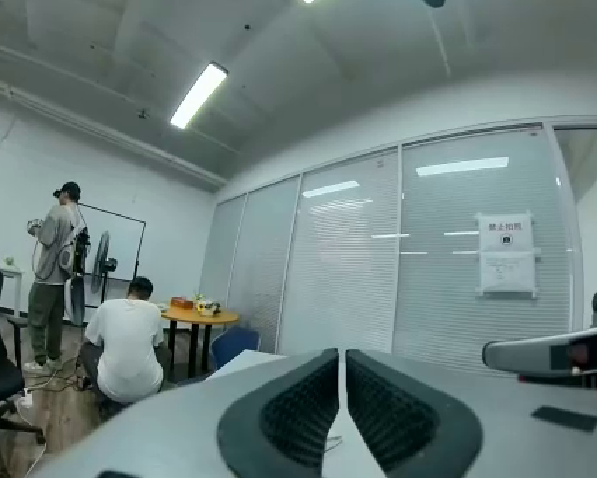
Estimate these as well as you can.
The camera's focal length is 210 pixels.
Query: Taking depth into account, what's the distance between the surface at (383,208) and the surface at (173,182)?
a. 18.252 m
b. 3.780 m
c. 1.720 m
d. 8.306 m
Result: b
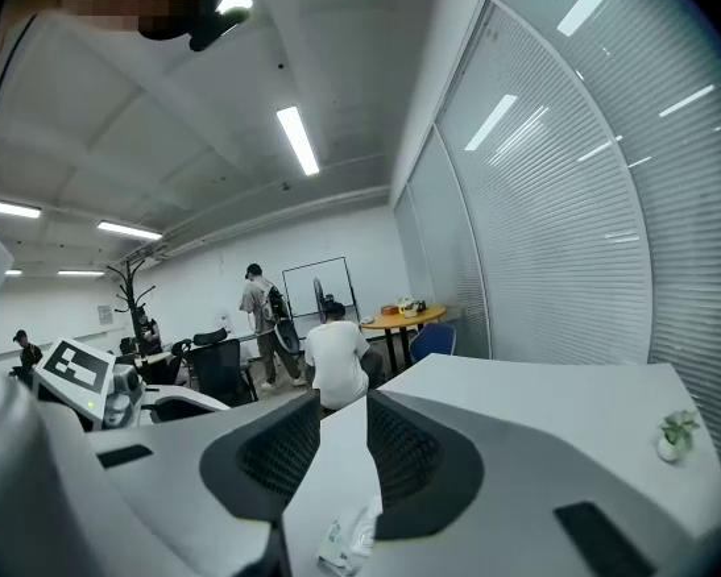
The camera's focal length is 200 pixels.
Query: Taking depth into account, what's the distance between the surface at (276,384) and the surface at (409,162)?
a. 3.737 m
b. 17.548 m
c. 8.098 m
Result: a
